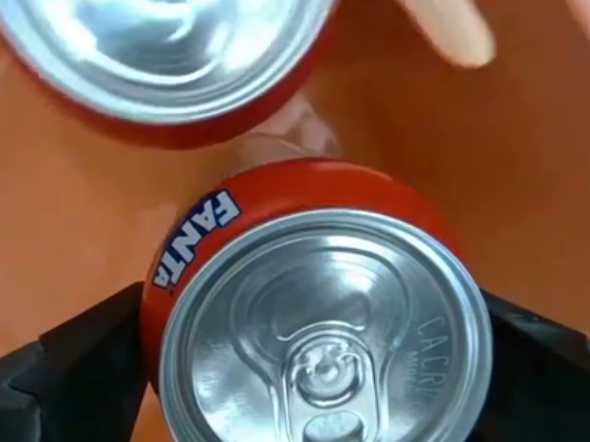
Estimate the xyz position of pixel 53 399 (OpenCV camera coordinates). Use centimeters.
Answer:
(-3.4, 2.5, 6.2)

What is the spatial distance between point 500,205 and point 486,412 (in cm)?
6.4

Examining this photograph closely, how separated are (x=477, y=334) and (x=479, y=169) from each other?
69 mm

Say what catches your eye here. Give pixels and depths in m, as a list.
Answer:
- orange-red can [320,339]: 0.076 m

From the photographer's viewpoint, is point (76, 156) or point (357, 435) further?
point (76, 156)

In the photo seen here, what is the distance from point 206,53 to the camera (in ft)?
0.24

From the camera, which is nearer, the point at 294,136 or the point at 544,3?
the point at 544,3

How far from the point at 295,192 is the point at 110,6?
4.0cm

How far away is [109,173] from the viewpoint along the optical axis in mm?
195

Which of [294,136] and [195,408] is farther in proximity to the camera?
[294,136]

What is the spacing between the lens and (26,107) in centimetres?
18.1

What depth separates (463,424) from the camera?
80 millimetres

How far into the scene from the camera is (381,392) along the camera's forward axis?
0.257 feet

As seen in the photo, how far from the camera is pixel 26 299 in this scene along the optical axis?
200 mm

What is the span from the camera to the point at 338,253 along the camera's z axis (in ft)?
0.25

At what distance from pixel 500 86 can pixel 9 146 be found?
181 millimetres

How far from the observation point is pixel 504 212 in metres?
0.14

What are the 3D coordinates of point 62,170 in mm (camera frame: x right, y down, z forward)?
(-99, -21, 191)
